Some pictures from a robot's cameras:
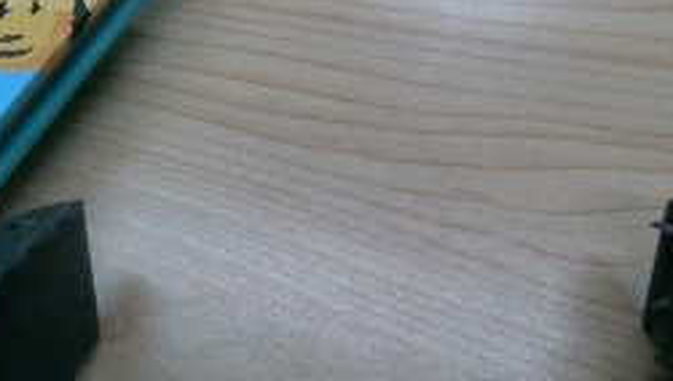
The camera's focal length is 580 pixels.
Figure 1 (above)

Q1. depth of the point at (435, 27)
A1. 127 mm

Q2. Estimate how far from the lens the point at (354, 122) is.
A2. 116 mm

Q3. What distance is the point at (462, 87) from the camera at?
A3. 120 mm

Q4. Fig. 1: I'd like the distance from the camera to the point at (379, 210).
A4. 107 mm

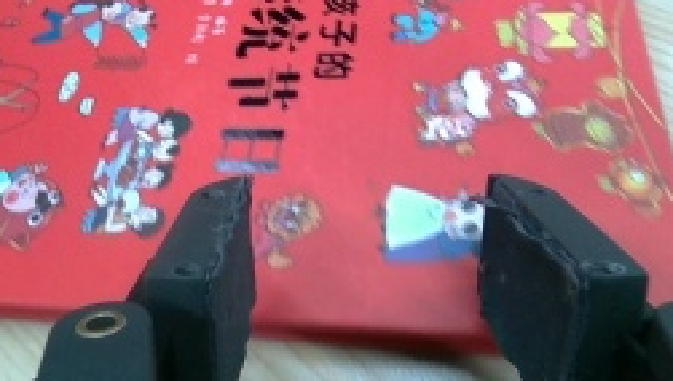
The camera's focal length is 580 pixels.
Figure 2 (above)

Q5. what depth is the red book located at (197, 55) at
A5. 152 mm

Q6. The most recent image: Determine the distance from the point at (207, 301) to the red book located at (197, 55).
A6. 103 mm

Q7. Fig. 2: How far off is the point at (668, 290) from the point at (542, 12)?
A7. 76 mm

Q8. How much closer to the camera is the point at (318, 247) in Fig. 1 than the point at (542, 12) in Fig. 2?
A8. 43 mm

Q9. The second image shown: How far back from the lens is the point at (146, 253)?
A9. 122 mm

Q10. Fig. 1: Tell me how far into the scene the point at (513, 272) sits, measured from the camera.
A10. 102 mm

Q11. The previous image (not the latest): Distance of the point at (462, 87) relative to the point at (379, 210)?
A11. 33 mm

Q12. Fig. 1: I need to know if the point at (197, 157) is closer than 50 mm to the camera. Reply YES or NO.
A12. NO

